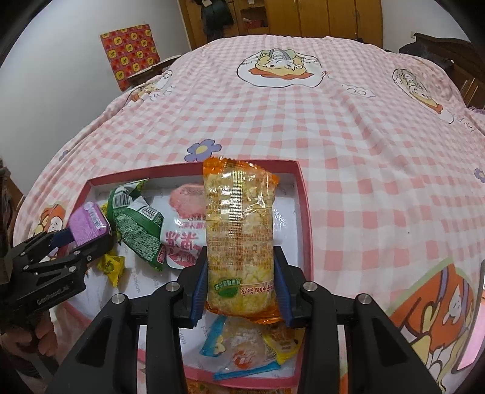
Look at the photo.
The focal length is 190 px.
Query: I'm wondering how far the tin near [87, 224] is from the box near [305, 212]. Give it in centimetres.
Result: 21.4 centimetres
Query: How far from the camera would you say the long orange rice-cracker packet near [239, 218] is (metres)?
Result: 0.099 metres
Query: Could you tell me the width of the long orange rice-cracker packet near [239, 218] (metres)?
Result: 0.036 metres
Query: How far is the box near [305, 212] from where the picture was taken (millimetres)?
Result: 130 millimetres
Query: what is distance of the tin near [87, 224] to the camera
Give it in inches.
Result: 5.9 inches
